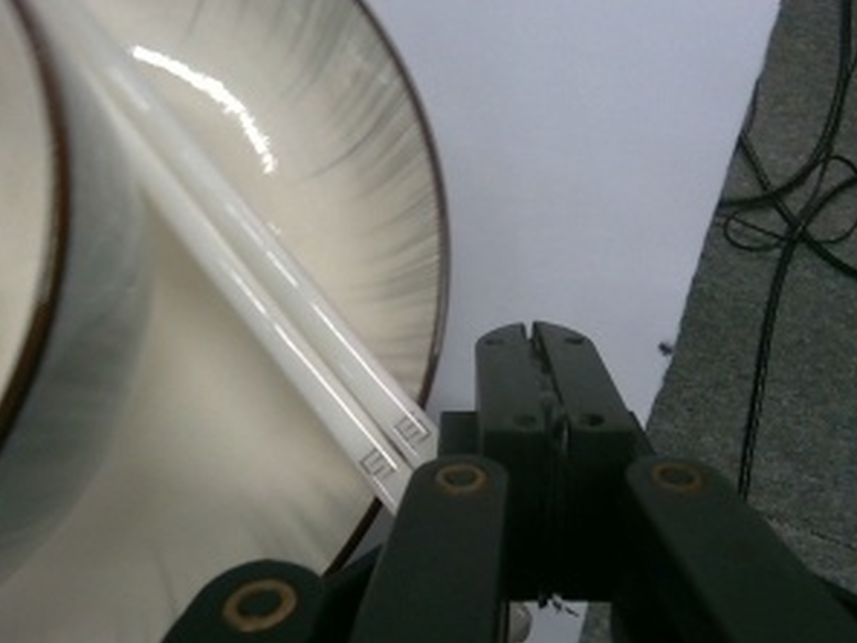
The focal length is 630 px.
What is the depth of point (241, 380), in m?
0.131
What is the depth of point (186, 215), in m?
0.113
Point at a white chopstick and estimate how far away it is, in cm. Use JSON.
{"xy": [369, 412], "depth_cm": 9.5}
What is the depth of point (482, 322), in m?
0.148
